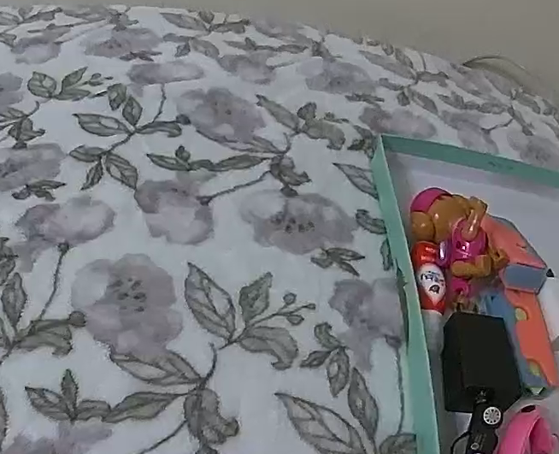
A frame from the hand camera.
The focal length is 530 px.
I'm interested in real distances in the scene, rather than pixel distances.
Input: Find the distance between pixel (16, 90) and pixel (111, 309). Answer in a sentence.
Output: My estimate is 10.3 in.
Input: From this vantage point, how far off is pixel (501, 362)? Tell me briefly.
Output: 10.9 in, roughly.
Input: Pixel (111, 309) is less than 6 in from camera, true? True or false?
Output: false
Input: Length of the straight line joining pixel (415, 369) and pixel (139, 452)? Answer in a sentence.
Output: That's roughly 6.2 in.
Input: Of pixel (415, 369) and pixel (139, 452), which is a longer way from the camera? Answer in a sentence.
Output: That would be pixel (415, 369).
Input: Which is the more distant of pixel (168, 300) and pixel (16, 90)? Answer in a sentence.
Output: Pixel (16, 90) sits farther back.
